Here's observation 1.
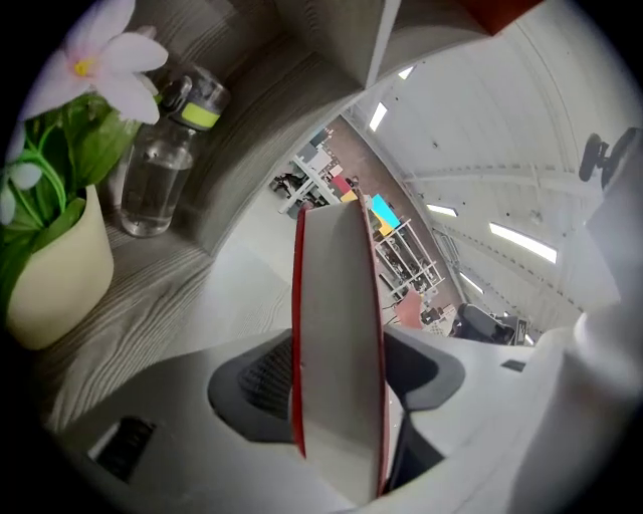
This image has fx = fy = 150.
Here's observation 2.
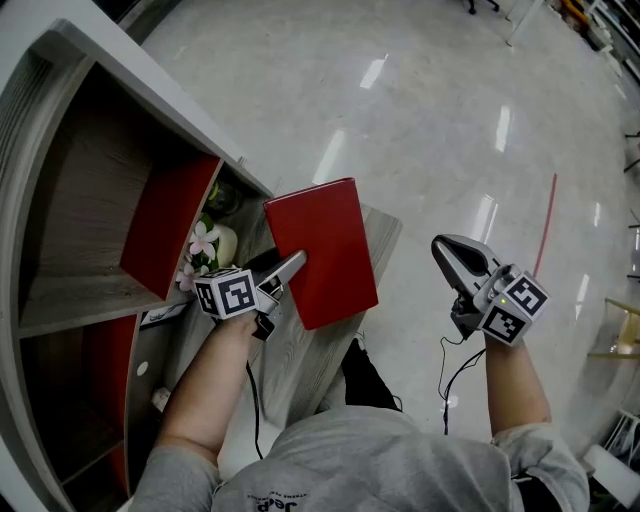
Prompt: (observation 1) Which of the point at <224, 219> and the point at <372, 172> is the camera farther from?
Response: the point at <372, 172>

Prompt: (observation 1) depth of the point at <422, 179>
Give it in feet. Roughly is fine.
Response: 10 feet

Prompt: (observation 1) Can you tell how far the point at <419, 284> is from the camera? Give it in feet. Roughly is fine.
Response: 17 feet

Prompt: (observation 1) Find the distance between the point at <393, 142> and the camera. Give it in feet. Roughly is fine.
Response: 11 feet

